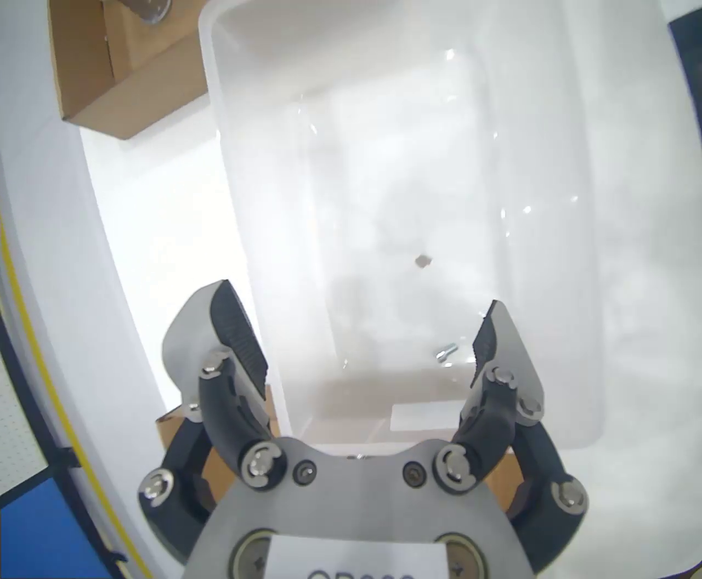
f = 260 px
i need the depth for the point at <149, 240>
Roughly 29.5 cm.
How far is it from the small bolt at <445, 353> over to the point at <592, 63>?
Roughly 26.9 cm.
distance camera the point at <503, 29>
Roughly 19.1 cm.
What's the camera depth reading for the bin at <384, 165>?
Roughly 22.7 cm.
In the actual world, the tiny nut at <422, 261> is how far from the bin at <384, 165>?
Roughly 9.0 cm.
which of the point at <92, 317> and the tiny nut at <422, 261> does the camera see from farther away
The point at <92, 317>.
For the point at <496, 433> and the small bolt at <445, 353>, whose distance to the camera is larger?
The small bolt at <445, 353>.
